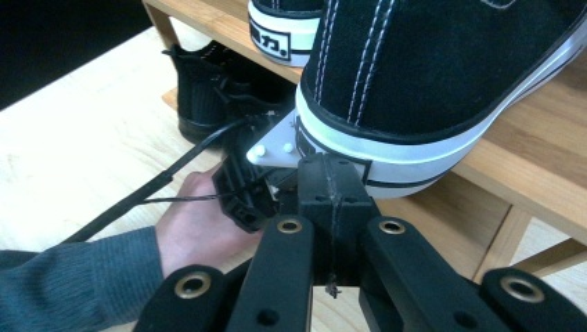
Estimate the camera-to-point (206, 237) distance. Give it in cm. 25.0 cm
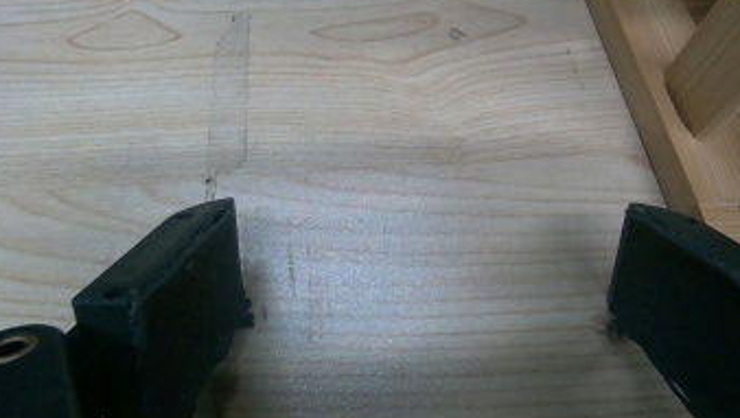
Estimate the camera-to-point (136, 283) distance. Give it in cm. 6.2 cm
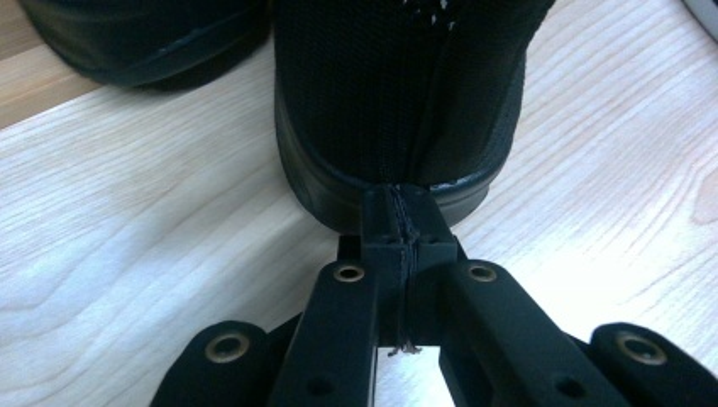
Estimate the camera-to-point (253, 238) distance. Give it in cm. 13.8 cm
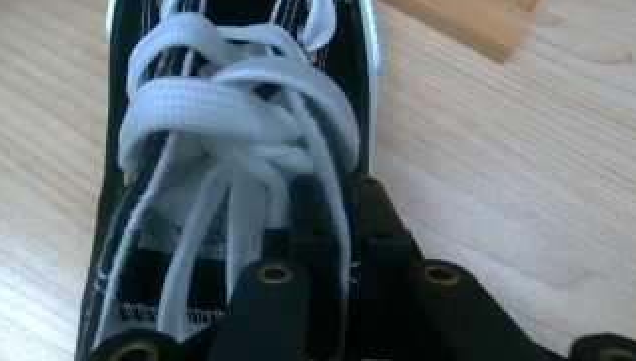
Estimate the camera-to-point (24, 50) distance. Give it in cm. 16.0 cm
